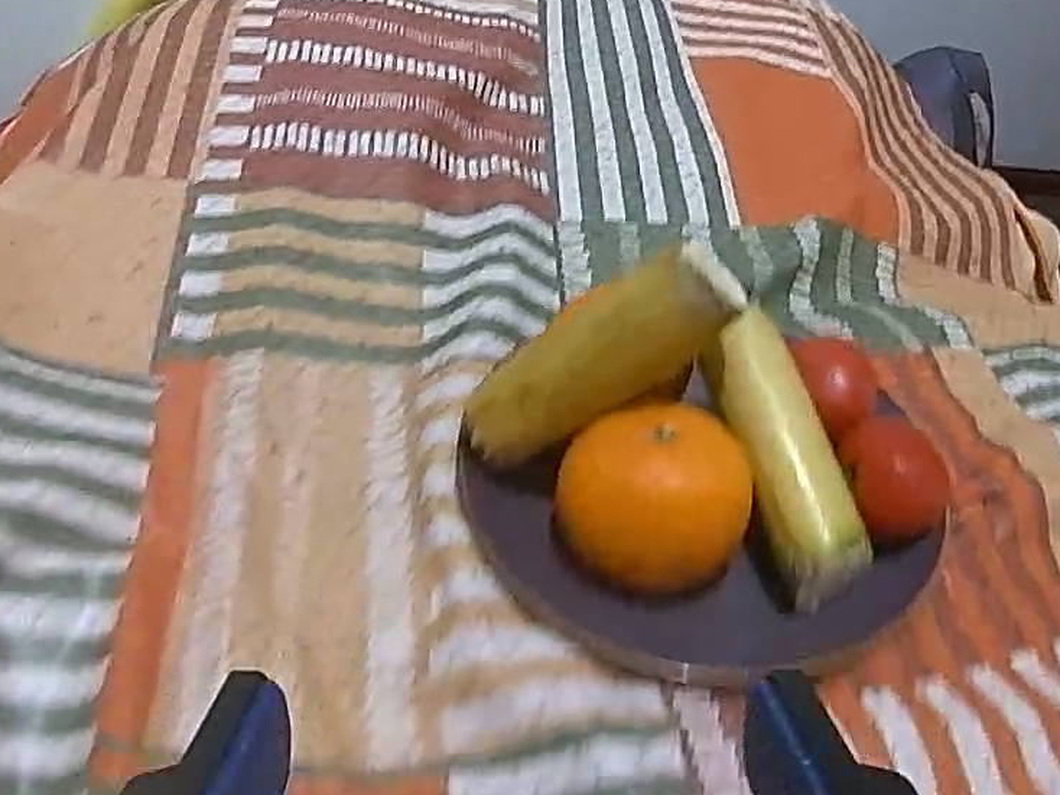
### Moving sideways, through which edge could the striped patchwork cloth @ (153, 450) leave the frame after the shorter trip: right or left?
left

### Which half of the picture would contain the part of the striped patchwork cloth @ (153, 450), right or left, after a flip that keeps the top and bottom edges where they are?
right

